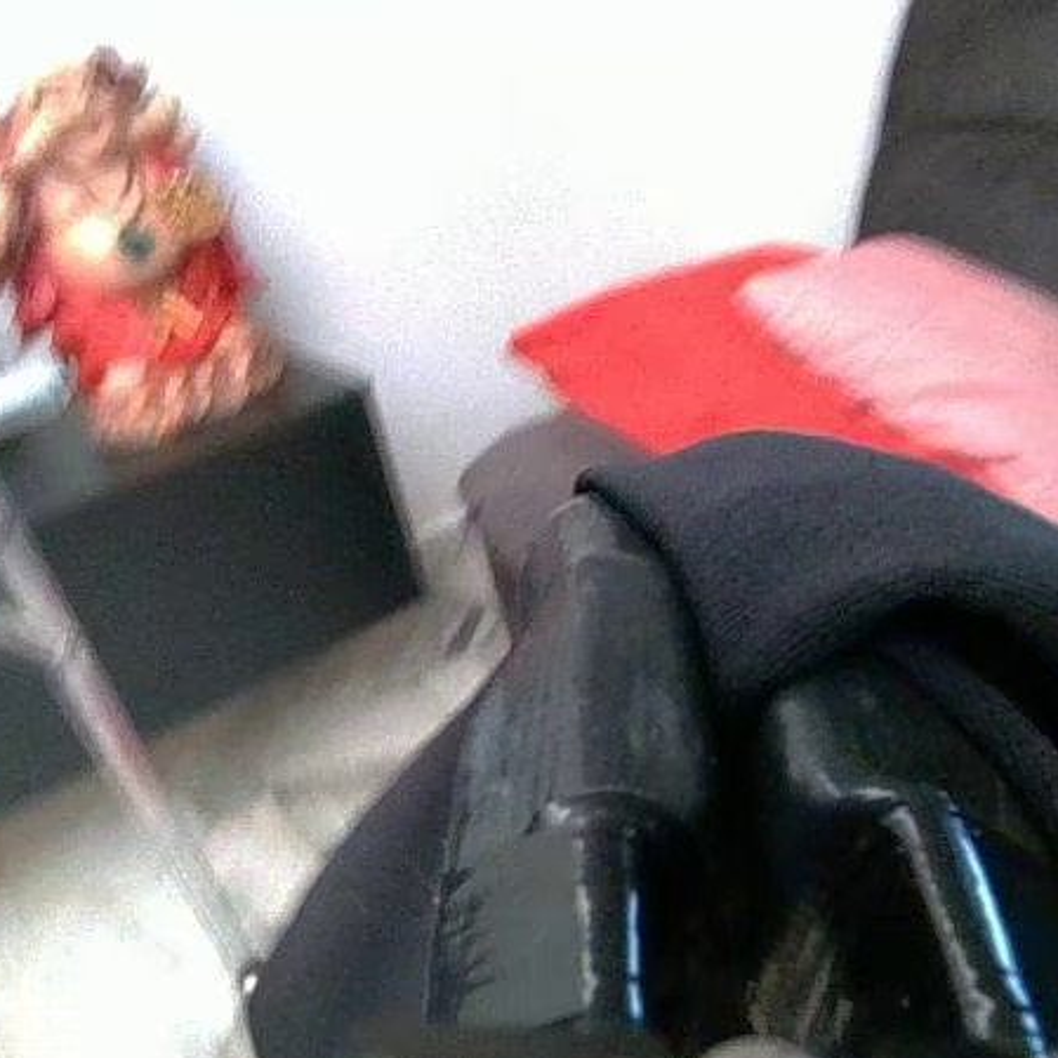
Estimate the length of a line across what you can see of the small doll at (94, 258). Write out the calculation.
True size ≈ 25.5 cm
Edges: (13, 289), (227, 208)
Size in pixels = √((227 - 13)² + (289 - 208)²) = 229 px
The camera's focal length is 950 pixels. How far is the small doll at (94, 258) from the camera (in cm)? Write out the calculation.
Distance from the camera = focal length × true size / size in pixels = 950 × 25.5 / 229 = 105.8 cm
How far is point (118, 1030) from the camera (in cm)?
101.1
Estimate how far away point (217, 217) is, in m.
1.119
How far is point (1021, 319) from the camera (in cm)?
88.8
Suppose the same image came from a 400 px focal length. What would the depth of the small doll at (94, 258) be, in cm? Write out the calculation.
Distance from the camera = focal length × true size / size in pixels = 400 × 25.5 / 229 = 44.5 cm
